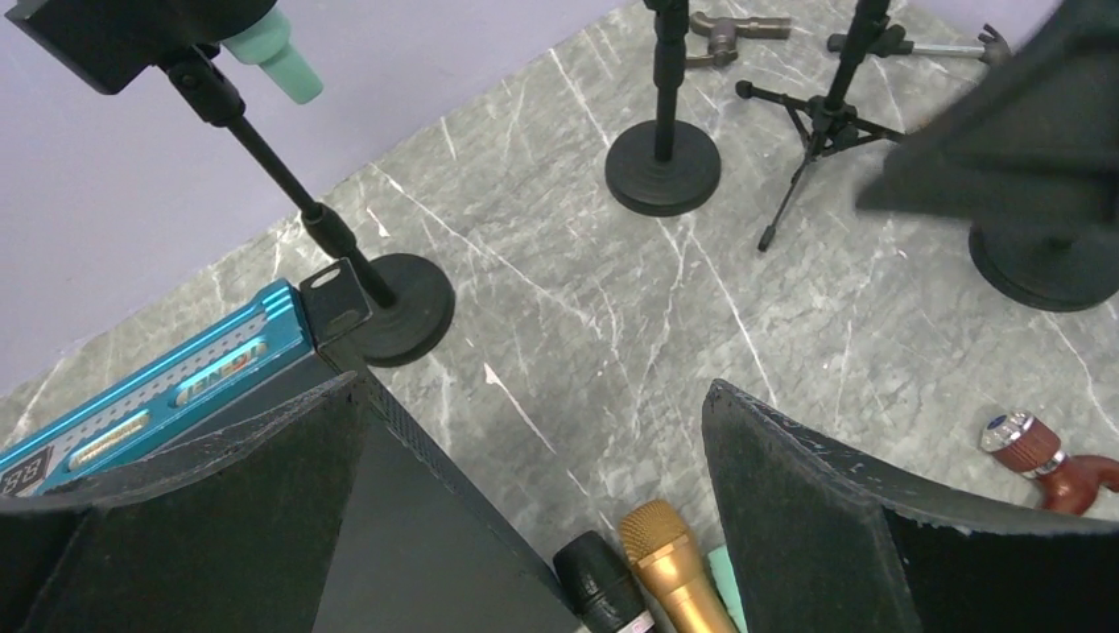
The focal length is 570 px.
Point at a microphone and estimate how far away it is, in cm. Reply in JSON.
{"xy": [659, 541], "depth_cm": 36.8}
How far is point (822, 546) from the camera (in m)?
0.083
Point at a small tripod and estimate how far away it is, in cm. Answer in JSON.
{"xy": [833, 137], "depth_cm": 48.5}
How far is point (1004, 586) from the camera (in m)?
0.053
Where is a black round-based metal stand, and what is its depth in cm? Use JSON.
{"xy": [1055, 273], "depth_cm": 44.6}
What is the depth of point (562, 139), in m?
0.585
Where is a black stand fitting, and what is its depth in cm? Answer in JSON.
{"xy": [663, 157], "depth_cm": 52.9}
